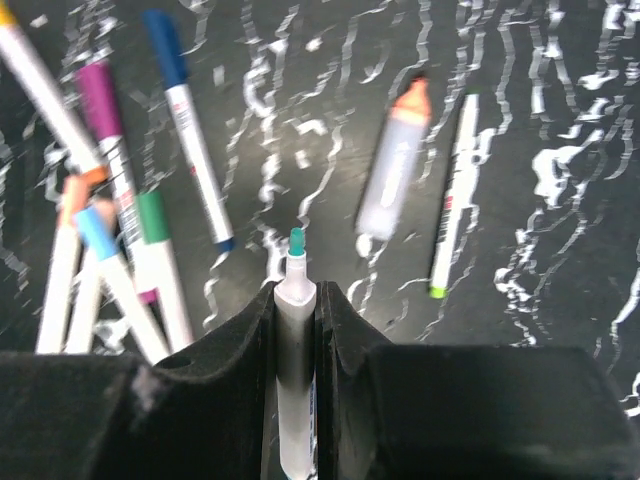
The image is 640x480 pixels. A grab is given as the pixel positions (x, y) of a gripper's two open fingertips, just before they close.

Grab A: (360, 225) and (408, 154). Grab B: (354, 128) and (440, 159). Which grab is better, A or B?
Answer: B

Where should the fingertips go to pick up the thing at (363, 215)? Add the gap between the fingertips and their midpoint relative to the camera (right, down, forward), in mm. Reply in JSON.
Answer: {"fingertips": [[359, 148], [426, 169]], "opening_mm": 45, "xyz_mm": [45, -52, 244]}

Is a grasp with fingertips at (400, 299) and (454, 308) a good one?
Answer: No

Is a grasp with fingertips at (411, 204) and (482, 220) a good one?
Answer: Yes

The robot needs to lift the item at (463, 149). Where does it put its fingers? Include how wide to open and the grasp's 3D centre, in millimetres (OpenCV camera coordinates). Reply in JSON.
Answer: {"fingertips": [[427, 202], [474, 211]], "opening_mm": 33, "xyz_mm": [84, -24, 254]}

